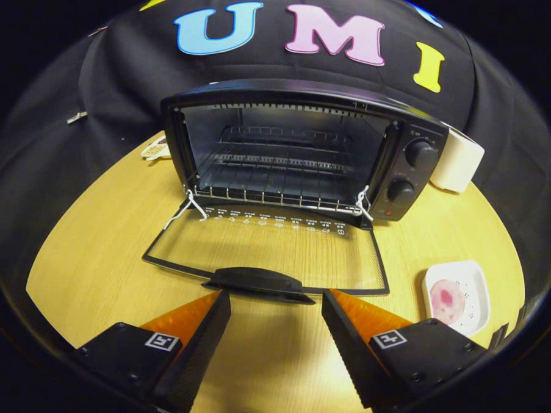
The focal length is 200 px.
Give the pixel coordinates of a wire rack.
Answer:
[273,186]

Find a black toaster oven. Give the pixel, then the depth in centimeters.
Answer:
[407,144], 18.2 centimeters

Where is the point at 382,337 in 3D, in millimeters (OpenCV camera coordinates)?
(48, 67, 61)

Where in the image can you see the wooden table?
[96,253]

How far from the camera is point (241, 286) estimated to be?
190 millimetres

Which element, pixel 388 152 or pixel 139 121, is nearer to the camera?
pixel 388 152

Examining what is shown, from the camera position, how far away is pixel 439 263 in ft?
0.714

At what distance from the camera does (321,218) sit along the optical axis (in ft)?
0.950

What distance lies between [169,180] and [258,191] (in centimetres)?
21.8

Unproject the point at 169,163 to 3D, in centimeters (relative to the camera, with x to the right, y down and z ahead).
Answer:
(-24.7, -11.7, 41.0)

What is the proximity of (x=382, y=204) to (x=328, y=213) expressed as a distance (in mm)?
82

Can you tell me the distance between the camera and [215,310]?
109 mm

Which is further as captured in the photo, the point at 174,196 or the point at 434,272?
the point at 174,196

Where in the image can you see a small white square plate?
(477, 291)

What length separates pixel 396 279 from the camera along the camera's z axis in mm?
211

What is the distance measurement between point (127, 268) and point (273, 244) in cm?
22.8

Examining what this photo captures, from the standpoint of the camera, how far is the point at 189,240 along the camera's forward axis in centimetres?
26.2

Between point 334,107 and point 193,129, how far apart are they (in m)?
0.173

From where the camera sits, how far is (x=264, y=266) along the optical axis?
0.236m

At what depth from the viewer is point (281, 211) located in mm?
299

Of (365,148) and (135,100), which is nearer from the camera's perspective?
(365,148)
